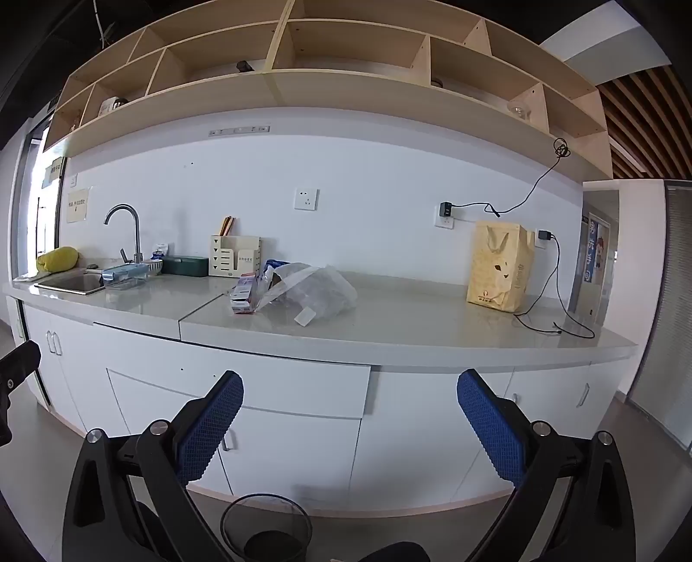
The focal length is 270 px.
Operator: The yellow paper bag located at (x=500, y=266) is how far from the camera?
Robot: 923 mm
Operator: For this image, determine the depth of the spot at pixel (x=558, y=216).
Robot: 1094 mm
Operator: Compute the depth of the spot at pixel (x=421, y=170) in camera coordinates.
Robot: 1033 mm
